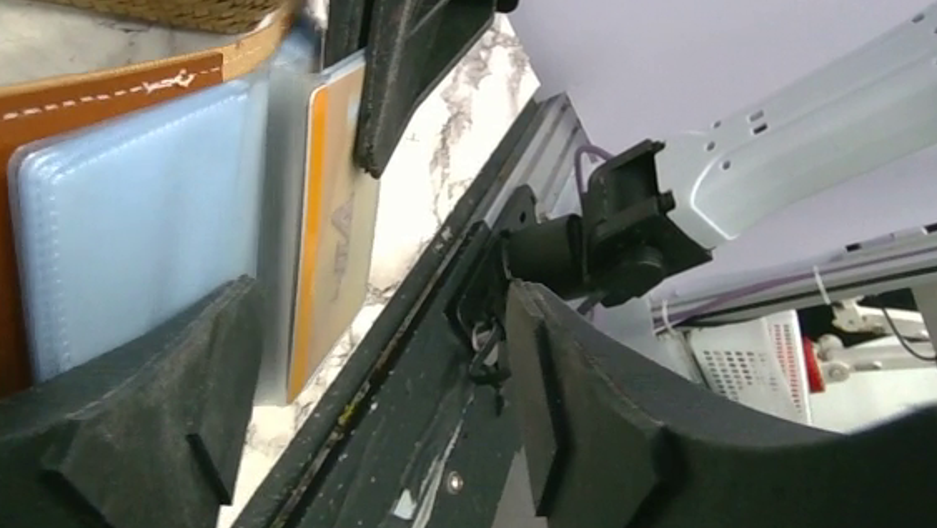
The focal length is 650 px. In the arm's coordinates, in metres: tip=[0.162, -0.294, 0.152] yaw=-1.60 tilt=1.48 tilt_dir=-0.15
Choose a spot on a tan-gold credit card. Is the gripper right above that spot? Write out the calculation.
Tan-gold credit card: at (338, 190)
Spot straight below the gripper: (307, 322)
Error right in the image ≈ -0.006 m (measured in the arm's xy plane; from this camera angle, the point appears right of the landing spot)
Error up in the image ≈ 0.030 m
Image right, in the arm's axes = (cos(yaw), sin(yaw)) = (cos(-1.60), sin(-1.60)) = (-0.029, -1.000)
Image up, in the arm's axes = (-sin(yaw), cos(yaw)) = (1.000, -0.029)
Move = error right × image right + error up × image up = -0.006 × (-0.029, -1.000) + 0.030 × (1.000, -0.029) = (0.030, 0.005) m
Goal = tip + move = (0.162, -0.294) + (0.030, 0.005) = (0.192, -0.289) m
Length of the move = √(0.030² + 0.005²) = 0.030 m
Lined up (within 0.02 m)? 0.030 ≥ 0.02, so no
